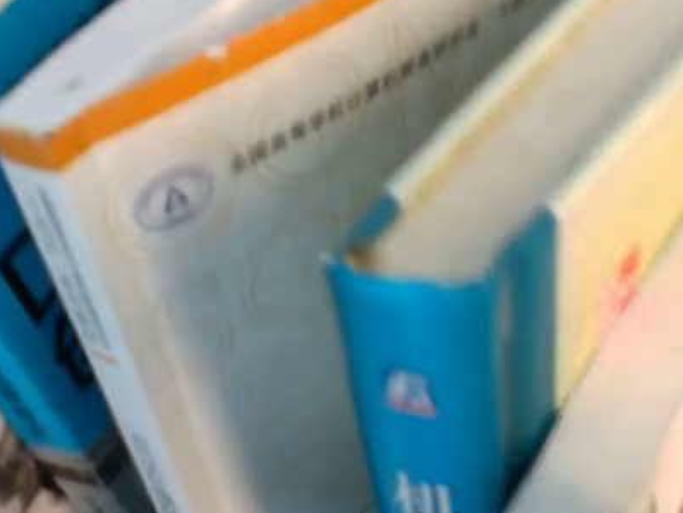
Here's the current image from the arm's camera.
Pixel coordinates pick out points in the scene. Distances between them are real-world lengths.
Prompt: Pixel (342, 189) is how far from pixel (102, 313)? No need to be exact.
Response: 2 inches or so.

Prompt: Pixel (199, 491) is how far from pixel (282, 225)? No need to be exact.
Response: 2 inches or so.

Prompt: Pixel (169, 441) is how far from pixel (175, 344)? No need to be exact.
Response: 1 inch or so.

Prompt: What's the range from the camera to pixel (282, 225)? No need to be exact.
Response: 7 inches or so.

Prompt: Range to pixel (169, 441)? No need to be exact.
Response: Depth: 7 inches.

Prompt: From where this photo was taken, how far away is pixel (175, 344)? No need to be exact.
Response: 7 inches.

